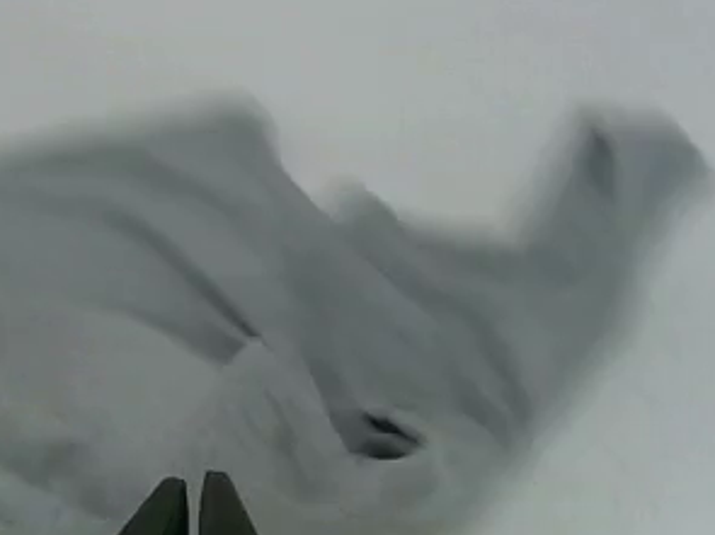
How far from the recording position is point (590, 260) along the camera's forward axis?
0.384m

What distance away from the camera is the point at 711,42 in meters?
0.432

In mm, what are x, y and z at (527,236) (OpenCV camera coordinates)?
(67, -12, 399)

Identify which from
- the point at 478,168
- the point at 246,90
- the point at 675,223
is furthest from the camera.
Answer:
the point at 246,90

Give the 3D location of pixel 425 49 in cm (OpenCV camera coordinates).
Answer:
(3.0, -10.1, 46.9)

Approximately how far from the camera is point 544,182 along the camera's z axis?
0.412 metres

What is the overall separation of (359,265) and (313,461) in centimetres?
8.9

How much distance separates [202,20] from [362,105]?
11.9cm

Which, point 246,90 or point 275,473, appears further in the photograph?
point 246,90

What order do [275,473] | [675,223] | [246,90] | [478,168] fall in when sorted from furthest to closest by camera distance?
[246,90]
[478,168]
[675,223]
[275,473]

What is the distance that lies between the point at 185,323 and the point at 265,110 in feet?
0.441

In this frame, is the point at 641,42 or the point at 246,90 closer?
the point at 641,42

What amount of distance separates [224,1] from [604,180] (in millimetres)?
235

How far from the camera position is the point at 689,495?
33.0 cm

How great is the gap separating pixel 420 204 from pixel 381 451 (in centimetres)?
12.3

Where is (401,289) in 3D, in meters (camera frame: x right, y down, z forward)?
(0.017, 0.009, 0.389)

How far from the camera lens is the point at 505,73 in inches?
17.67

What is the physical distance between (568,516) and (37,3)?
42.8 centimetres

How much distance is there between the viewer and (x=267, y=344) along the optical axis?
0.369m

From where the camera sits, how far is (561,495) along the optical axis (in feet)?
1.112

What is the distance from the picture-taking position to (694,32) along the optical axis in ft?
1.432

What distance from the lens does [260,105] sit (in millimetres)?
475

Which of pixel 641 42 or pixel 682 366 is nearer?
pixel 682 366
